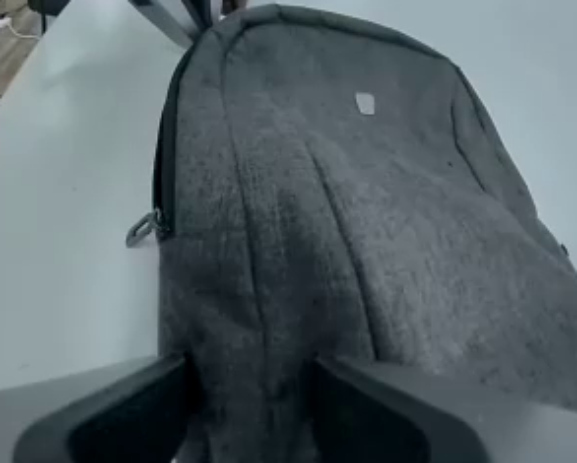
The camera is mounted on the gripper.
(1) The point at [56, 24] or the point at [416, 14]: which one is nearer the camera? Format: JSON
Solution: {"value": "point at [56, 24]"}
(2) Which sits further from the lens, the point at [353, 396] or the point at [383, 345]? Format: JSON
Solution: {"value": "point at [383, 345]"}
(3) What distance separates the point at [186, 207] from the camera? In cm, please. Format: JSON
Solution: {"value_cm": 11.8}
(4) Find the depth of the point at [69, 353]. In cm, please. Format: JSON
Solution: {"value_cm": 11.1}
